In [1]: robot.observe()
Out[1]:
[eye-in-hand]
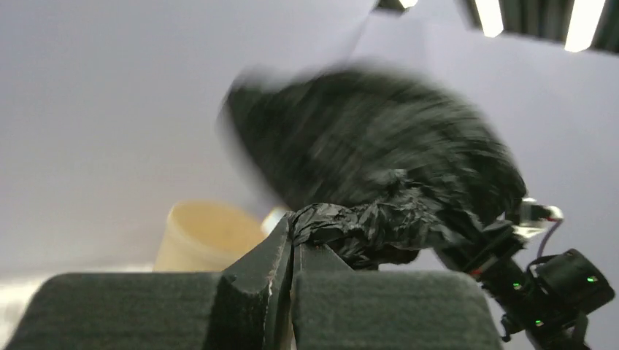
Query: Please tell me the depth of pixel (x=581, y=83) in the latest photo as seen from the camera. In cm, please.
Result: Approximately 69.8 cm.
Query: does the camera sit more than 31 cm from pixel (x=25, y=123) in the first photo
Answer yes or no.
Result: Yes.
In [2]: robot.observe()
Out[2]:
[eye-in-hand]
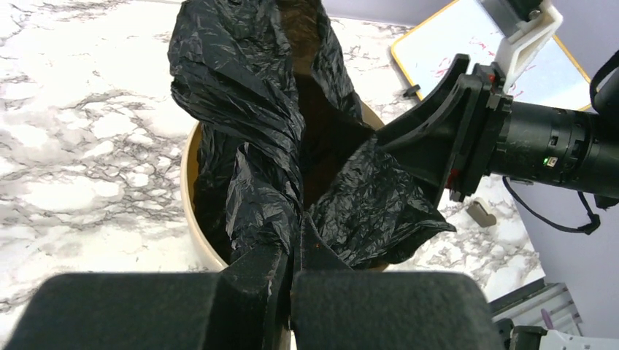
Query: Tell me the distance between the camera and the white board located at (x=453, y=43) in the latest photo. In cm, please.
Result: Approximately 71.0 cm.
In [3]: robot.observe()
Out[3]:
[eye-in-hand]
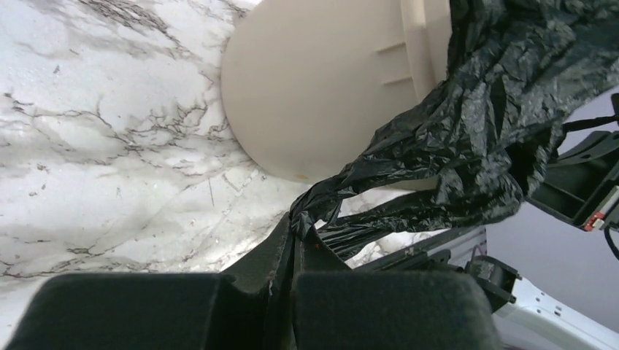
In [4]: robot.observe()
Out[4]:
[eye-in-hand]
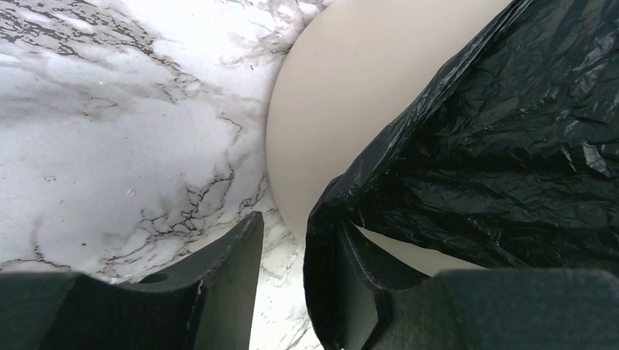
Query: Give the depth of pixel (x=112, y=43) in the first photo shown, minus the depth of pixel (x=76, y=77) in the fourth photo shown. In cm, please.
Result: 45.1 cm.
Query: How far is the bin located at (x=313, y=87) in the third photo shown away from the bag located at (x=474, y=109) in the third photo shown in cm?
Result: Approximately 12.9 cm.
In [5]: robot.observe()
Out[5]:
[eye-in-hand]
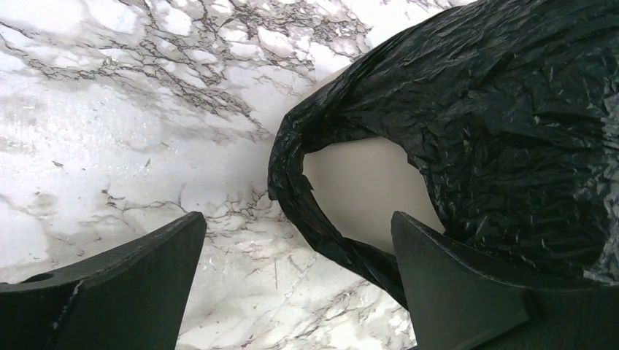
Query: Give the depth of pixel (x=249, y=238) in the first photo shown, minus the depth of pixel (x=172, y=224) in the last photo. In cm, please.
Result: 68.1 cm.
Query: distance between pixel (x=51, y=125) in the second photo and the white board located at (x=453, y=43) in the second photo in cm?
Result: Approximately 77.7 cm.
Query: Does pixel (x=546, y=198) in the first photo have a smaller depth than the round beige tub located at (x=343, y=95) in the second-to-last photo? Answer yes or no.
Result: No.
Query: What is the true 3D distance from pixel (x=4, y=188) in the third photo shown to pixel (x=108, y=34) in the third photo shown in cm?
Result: Approximately 14.2 cm.
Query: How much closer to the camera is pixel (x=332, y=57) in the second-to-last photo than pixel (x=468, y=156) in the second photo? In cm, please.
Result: 6.4 cm.
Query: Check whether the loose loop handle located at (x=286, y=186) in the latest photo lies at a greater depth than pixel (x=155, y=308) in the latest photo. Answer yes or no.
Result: Yes.
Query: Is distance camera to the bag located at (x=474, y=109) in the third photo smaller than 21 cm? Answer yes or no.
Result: Yes.
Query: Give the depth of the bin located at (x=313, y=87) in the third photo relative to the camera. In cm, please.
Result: Approximately 21.5 cm.
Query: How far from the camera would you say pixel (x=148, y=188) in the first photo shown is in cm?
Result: Approximately 78.1 cm.
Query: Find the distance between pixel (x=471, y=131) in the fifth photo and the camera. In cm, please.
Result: Approximately 12.1 cm.
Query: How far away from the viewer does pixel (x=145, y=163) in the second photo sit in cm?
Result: Approximately 48.6 cm.
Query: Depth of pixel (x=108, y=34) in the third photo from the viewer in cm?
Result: Approximately 26.1 cm.
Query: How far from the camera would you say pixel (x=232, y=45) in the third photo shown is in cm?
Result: Approximately 30.3 cm.
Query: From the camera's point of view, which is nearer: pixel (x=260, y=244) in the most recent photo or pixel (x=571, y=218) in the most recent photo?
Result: Pixel (x=571, y=218) in the most recent photo.
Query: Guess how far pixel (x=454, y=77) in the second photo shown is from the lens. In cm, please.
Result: Approximately 25.7 cm.
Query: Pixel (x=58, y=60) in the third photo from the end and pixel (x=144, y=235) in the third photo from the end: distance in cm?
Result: Approximately 15.4 cm.
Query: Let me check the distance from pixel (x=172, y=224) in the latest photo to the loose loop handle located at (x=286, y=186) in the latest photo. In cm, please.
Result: Approximately 8.7 cm.
